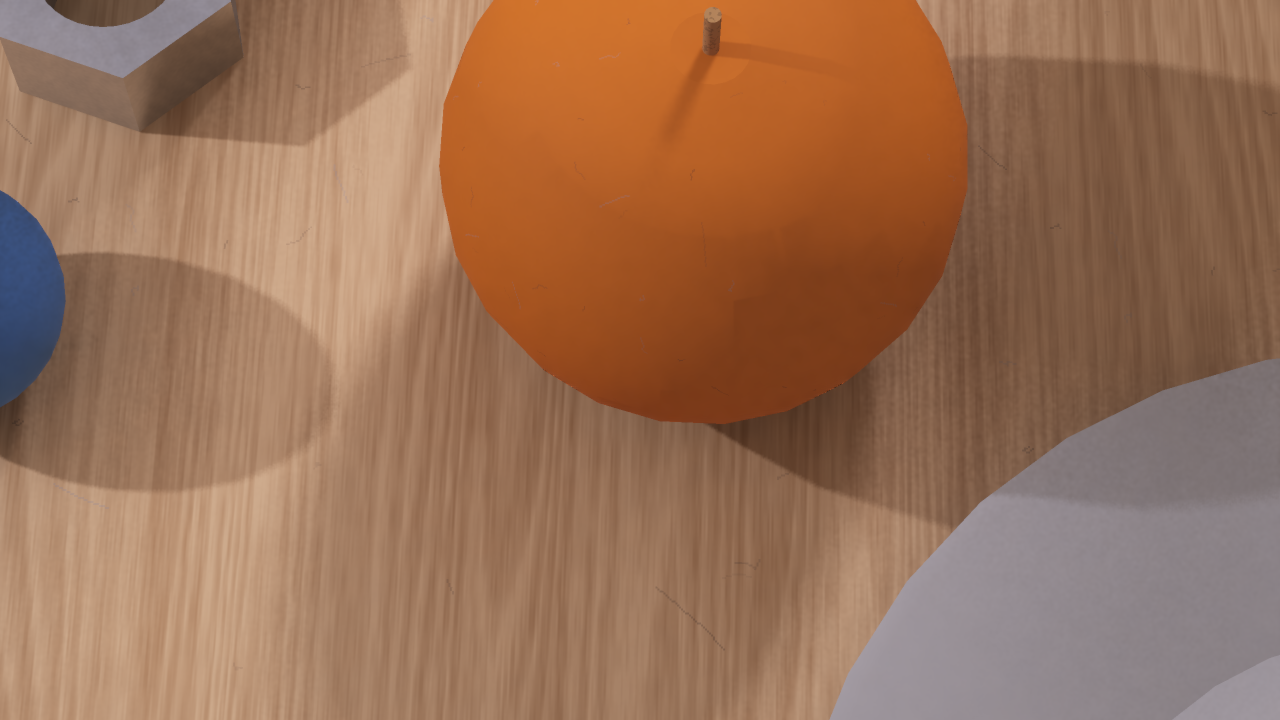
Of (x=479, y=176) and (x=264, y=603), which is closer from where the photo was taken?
(x=479, y=176)

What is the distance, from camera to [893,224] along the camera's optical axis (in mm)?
466

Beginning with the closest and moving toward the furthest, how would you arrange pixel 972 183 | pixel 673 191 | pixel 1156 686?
pixel 673 191 < pixel 1156 686 < pixel 972 183

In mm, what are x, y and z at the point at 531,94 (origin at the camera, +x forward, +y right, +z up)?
(464, -16, 39)

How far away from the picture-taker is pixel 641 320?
464 mm

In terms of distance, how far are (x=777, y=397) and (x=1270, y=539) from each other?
0.278 ft

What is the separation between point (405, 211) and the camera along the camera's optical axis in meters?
0.532

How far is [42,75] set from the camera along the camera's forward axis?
1.737 ft

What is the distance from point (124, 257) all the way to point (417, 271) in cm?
4.9

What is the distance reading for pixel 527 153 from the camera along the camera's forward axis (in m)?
0.464

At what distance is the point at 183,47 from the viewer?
52.5 centimetres

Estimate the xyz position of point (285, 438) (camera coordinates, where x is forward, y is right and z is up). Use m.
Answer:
(0.517, -0.058, -0.013)

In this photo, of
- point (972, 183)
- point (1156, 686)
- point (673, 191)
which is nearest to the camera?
point (673, 191)

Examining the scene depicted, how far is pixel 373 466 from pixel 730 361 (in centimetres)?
7.6

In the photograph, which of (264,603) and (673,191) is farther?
(264,603)

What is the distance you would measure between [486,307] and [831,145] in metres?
0.064

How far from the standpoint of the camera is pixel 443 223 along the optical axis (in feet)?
1.744

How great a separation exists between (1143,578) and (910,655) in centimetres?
4.0

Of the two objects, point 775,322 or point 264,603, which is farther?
point 264,603

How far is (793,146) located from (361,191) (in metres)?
0.103

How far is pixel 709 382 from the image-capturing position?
47.3 centimetres

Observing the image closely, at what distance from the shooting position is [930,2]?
54.8 cm

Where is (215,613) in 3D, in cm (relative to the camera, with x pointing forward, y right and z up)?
(50.6, -6.8, -4.1)
